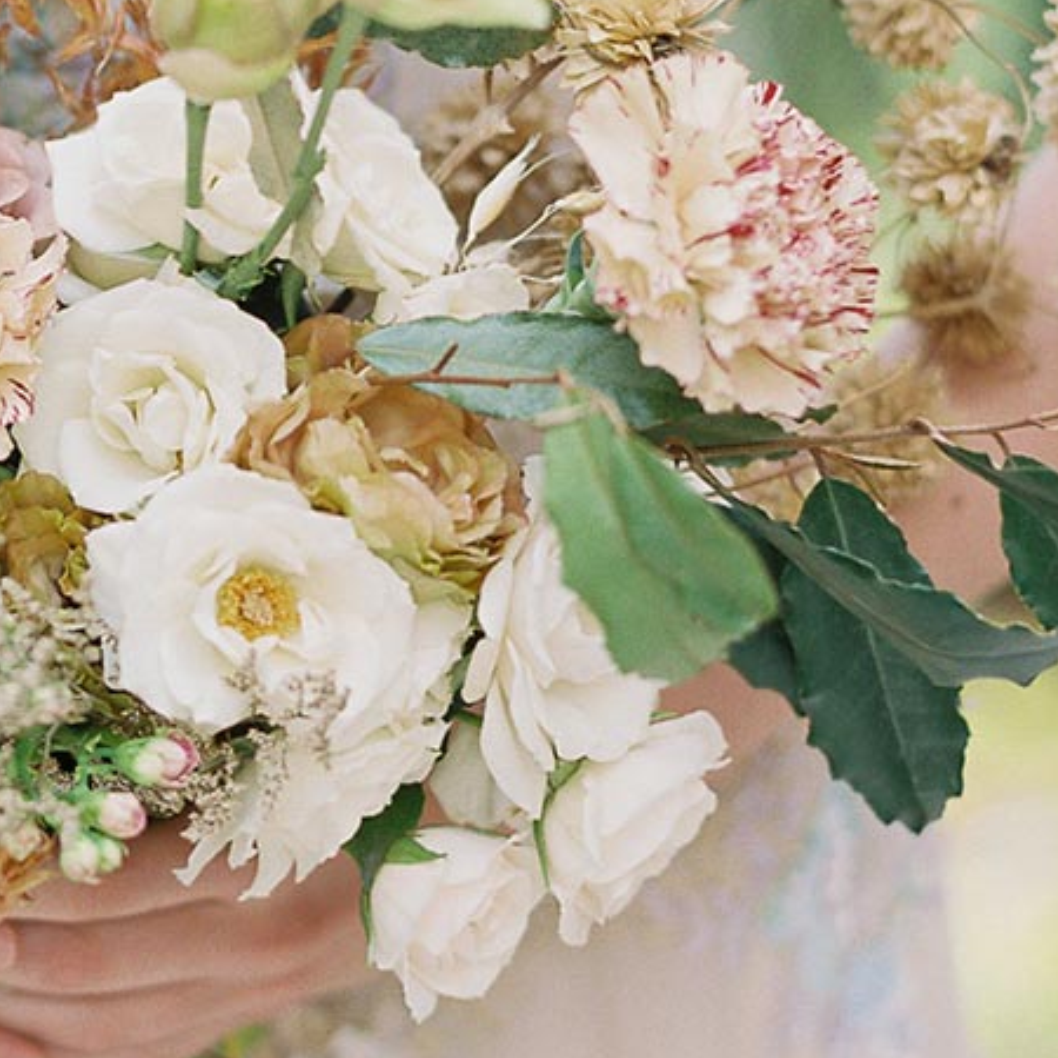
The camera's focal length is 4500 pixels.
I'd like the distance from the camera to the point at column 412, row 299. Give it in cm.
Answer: 91.2
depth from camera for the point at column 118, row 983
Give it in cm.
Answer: 103.3
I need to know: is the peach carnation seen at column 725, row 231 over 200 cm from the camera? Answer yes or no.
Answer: no
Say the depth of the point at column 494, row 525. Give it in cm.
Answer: 90.5
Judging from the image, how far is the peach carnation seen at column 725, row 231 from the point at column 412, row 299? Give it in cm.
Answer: 8.5
